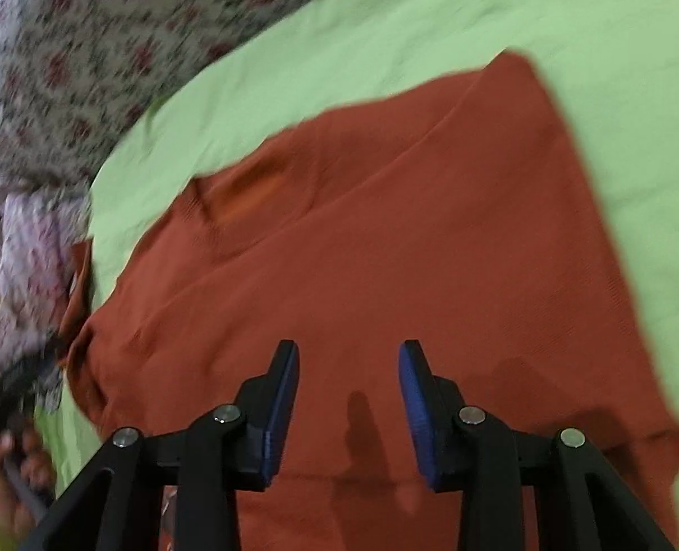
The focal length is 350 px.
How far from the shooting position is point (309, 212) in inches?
8.48

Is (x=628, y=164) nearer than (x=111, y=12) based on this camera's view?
Yes

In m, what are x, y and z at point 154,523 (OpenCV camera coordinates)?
(-0.042, 0.056, 0.055)

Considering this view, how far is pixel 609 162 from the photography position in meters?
0.123

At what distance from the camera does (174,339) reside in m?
0.247

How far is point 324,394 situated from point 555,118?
0.178 metres

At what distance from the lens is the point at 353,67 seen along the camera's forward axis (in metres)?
0.236

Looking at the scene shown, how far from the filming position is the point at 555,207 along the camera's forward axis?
0.416ft

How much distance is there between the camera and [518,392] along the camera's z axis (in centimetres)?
11.8

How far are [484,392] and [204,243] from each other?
9.02 inches

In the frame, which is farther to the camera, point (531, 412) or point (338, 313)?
point (338, 313)

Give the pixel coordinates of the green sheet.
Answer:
(659, 59)

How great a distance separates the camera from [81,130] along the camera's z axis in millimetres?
369

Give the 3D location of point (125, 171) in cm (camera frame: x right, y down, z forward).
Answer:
(-29.4, -13.9, 39.5)

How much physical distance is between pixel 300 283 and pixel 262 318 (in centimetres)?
3.3

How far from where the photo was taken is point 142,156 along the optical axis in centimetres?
37.7

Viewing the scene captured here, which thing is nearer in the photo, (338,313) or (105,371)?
(338,313)

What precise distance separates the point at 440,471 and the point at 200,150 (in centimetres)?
33.7
